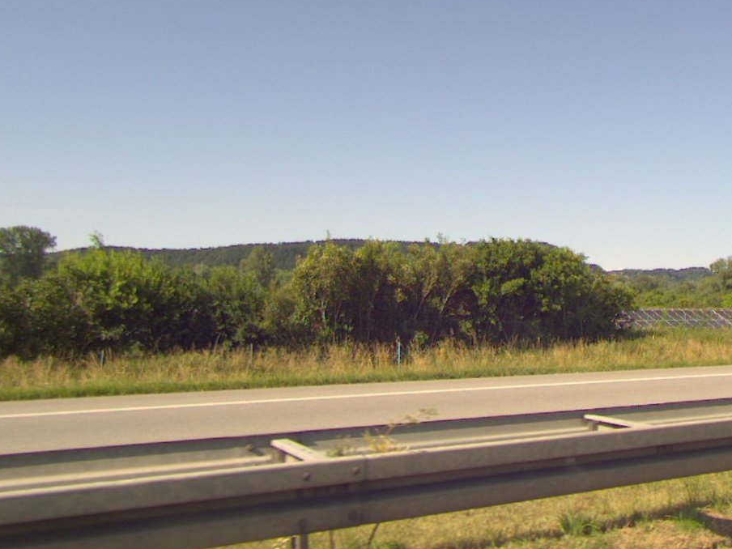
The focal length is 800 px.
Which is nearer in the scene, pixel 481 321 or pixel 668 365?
pixel 668 365

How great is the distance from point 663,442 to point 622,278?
29.3m

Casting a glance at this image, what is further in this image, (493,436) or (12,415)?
(12,415)

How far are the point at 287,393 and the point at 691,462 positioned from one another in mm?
9008

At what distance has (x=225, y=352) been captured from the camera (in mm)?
24839

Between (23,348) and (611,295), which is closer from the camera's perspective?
(23,348)

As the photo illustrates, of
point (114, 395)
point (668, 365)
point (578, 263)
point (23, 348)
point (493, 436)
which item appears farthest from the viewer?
point (578, 263)

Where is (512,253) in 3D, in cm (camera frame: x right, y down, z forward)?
(550, -75, 2920)

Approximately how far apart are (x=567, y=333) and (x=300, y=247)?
38.3 feet

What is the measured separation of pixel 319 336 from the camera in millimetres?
27351

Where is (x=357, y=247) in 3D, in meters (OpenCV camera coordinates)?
(-0.21, -0.88, 26.97)

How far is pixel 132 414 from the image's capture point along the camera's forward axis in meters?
10.7

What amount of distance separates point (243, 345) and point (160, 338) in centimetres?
275

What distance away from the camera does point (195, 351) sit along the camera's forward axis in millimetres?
24129

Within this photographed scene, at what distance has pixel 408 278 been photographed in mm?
28754

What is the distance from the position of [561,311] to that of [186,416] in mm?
22862

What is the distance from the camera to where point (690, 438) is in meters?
4.32

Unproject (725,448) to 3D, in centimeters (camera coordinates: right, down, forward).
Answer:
(207, 97, 437)

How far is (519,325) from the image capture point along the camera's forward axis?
30.9 metres

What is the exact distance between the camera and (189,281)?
2671cm

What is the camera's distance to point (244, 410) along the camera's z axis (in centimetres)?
1063

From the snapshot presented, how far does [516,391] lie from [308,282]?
15.3 m

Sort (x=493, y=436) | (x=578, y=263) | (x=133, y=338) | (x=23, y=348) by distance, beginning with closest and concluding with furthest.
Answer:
(x=493, y=436) → (x=23, y=348) → (x=133, y=338) → (x=578, y=263)
